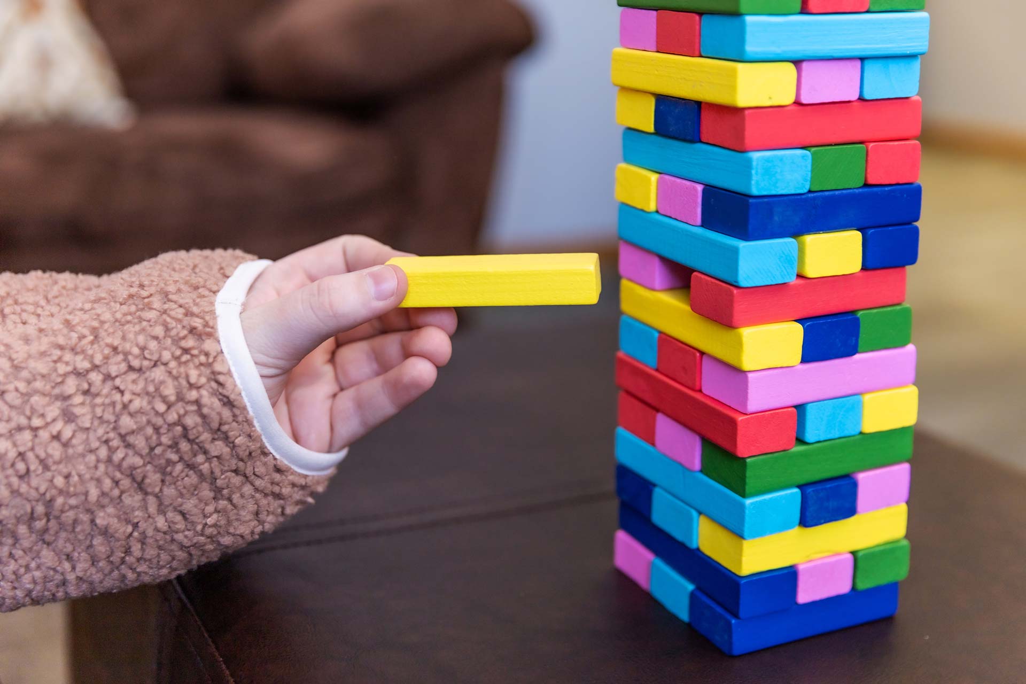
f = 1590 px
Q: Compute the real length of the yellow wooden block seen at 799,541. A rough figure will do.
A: 71 millimetres
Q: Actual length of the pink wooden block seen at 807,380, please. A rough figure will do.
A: 73 millimetres
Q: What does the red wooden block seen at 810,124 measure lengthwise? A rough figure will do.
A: 73 millimetres
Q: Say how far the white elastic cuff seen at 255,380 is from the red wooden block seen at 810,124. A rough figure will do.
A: 206 millimetres
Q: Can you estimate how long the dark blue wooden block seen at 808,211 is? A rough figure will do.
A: 73 millimetres
